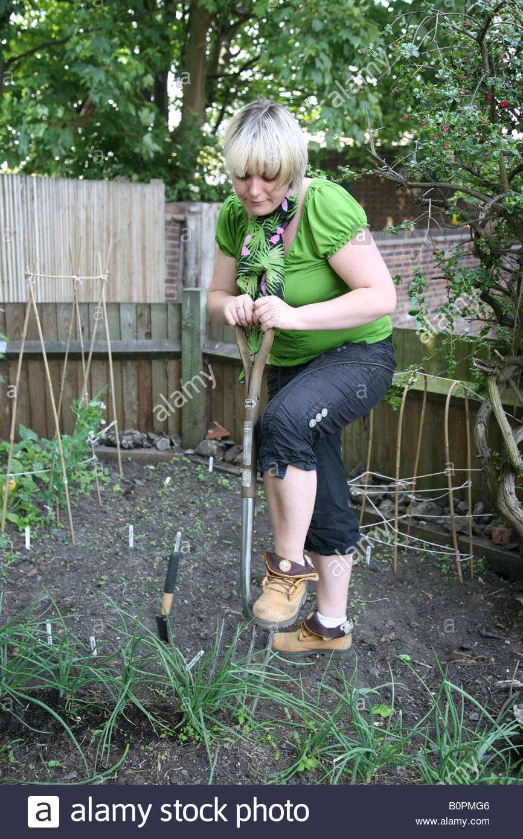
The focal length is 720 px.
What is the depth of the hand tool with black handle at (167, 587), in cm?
215.0
